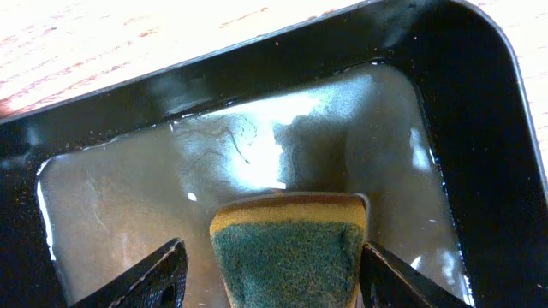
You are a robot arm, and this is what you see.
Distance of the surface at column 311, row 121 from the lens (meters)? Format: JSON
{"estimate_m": 0.110}

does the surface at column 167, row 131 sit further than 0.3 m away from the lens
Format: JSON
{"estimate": false}

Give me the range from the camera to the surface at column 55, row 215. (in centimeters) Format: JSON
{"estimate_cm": 12.5}

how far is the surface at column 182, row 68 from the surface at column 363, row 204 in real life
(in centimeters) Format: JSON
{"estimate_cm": 8.0}

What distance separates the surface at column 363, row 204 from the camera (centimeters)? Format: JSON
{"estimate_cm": 10.8}

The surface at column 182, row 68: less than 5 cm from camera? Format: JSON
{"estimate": false}

